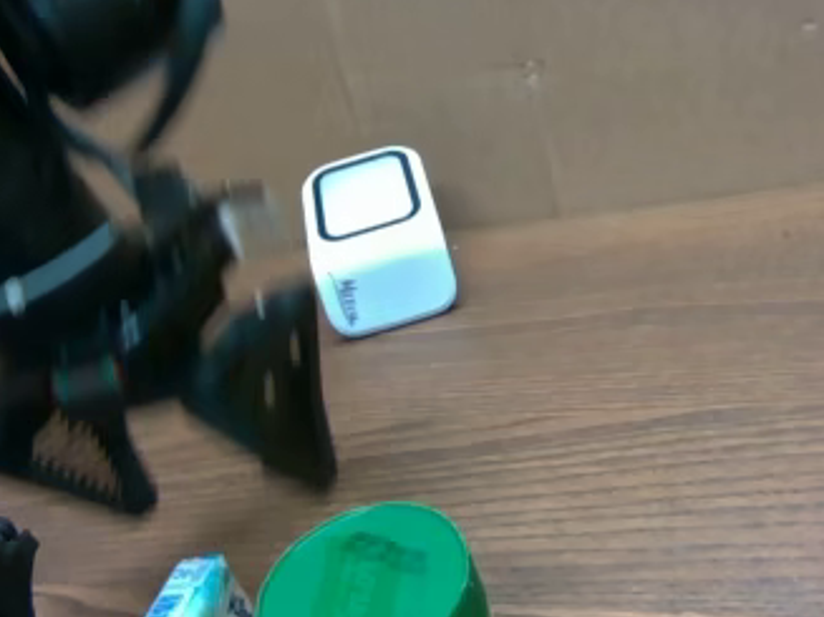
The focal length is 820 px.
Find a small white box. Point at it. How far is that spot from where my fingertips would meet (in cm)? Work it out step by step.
Where the fingertips would meet: pixel (462, 566), depth: about 9.5 cm
Small white box: pixel (379, 245), depth: about 53.3 cm
Ahead = object depth - fingertip depth = 53.3 - 9.5 = 43.8 cm
Right of the fingertips: about -5.5 cm
Down from the fingertips: about -4.8 cm
Distance = sqrt(ahead^2 + right^2 + down^2) = sqrt(43.8^2 + (-5.5)^2 + (-4.8)^2) = 44.4 cm
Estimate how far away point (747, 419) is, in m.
0.383
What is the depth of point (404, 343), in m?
0.532
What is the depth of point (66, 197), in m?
0.262
